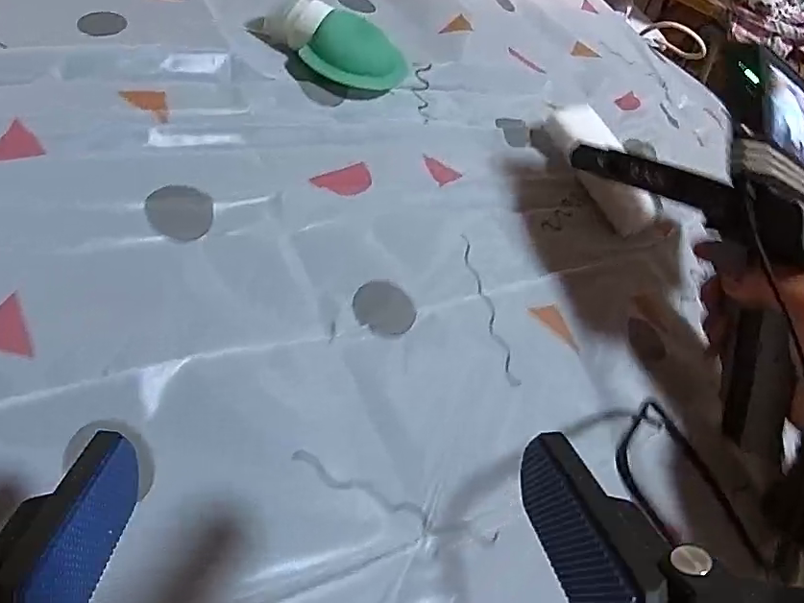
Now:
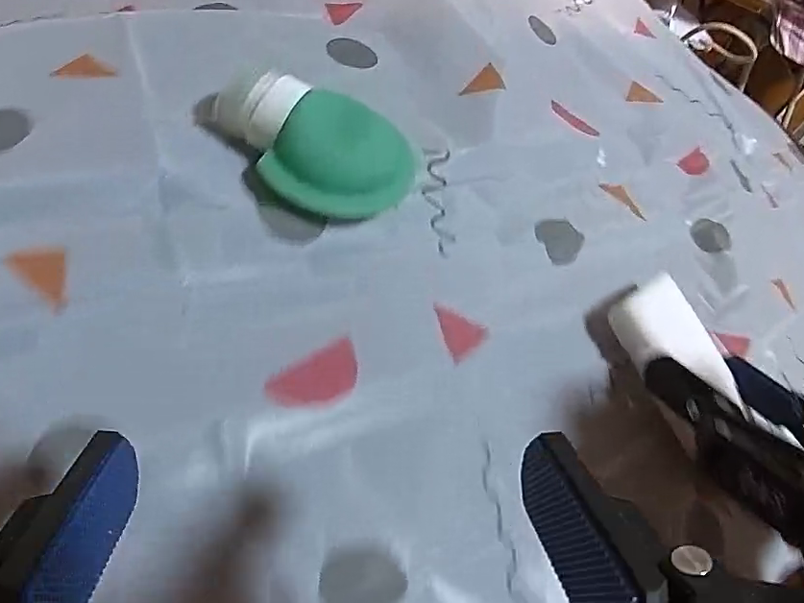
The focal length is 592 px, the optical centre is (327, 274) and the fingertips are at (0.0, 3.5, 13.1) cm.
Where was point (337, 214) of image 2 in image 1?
[355, 86]
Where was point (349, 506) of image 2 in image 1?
[372, 256]
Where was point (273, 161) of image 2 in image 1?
[308, 51]
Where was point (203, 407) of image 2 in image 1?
[266, 187]
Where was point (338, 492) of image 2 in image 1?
[363, 248]
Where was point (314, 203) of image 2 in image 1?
[338, 77]
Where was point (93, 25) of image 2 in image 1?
out of view
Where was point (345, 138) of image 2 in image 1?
[360, 39]
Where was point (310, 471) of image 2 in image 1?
[344, 233]
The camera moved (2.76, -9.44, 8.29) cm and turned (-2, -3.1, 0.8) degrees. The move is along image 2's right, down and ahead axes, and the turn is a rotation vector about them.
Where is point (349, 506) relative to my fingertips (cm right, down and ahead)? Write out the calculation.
Match in image 1: (372, 256)
Lens distortion: small
With the camera's turn undone = (372, 256) rotated by (2, 3.1, -0.8) degrees = (404, 234)
Parallax in y = 234 - 506 = -272 px
Pixels from centre = 234 - 274 = -40 px
Depth = (focal length * move down - pixels from centre * move ahead) / parallax = (592 * (-9.44) - (-40) * 8.29) / (-272) = (-5588.48 - (-331.6)) / (-272) = -5256.88 / (-272) = 19.3 cm
Right of the camera ≈ 0.7 cm
Down from the camera ≈ 8.0 cm
From the fingertips = (right, down, depth) - fingertips = (0.7, 8.0, 19.3) - (0.0, 3.5, 13.1) = (0.7, 4.5, 6.2) cm
Between the fingers? no
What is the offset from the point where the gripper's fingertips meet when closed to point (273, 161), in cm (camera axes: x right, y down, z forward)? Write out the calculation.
Match in image 1: (308, 51)
Lens distortion: too large to triangulate
Estimated depth ≈ 24.1 cm
Right of the camera = (x - centre x) * depth / focal length = (273 - 327) * 24.1 / 592 = -2.2 cm
Down from the camera = (y - centre y) * depth / focal length = (161 - 274) * 24.1 / 592 = -4.6 cm
From the fingertips = (right, down, depth) - fingertips = (-2.2, -4.6, 24.1) - (0.0, 3.5, 13.1) = (-2.2, -8.1, 11.0) cm
Between the fingers? no
